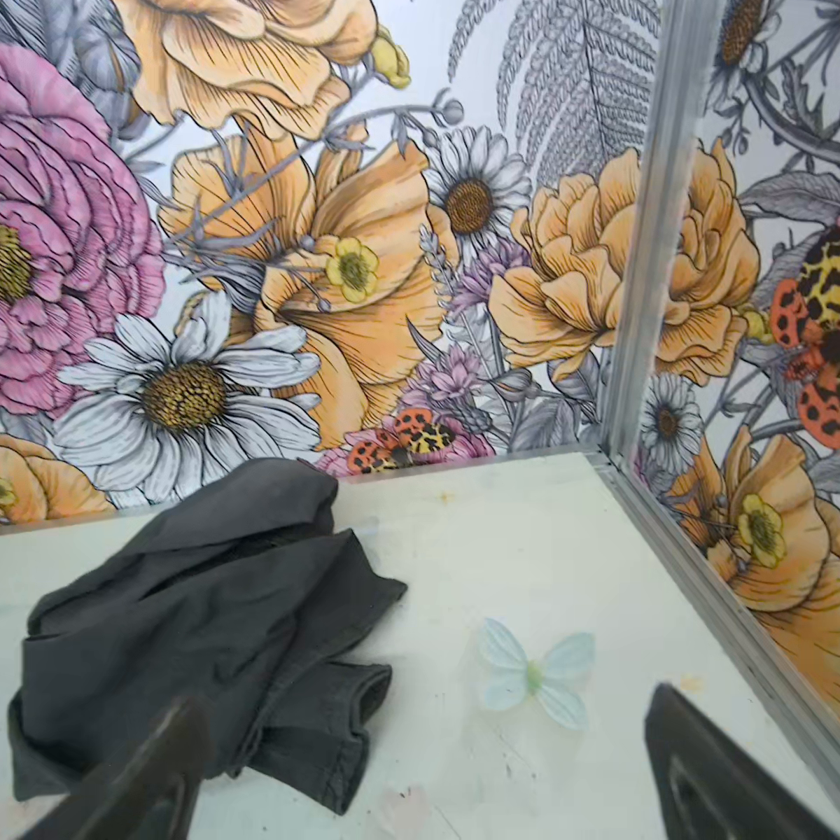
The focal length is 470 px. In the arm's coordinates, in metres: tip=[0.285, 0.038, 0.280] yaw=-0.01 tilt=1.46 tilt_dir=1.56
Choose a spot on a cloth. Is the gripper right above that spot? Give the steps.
Cloth: pixel (236, 596)
Going straight down, the gripper lands: below the picture
Gap right in the picture ≈ -0.151 m
Gap up in the picture ≈ 0.193 m
Picture right, in the arm's axes = (cos(yaw), sin(yaw)) = (cos(-0.01), sin(-0.01)) = (1.000, -0.010)
Picture up, in the arm's axes = (-sin(yaw), cos(yaw)) = (0.010, 1.000)
Move = gap right * picture right + gap up * picture up = -0.151 * (1.000, -0.010) + 0.193 * (0.010, 1.000) = (-0.149, 0.195) m
Goal = tip + move = (0.285, 0.038) + (-0.149, 0.195) = (0.136, 0.233) m
Distance to move = sqrt((-0.149)^2 + 0.195^2) = 0.245 m
Lined up (within 0.02 m)? 0.245 >= 0.02, so no
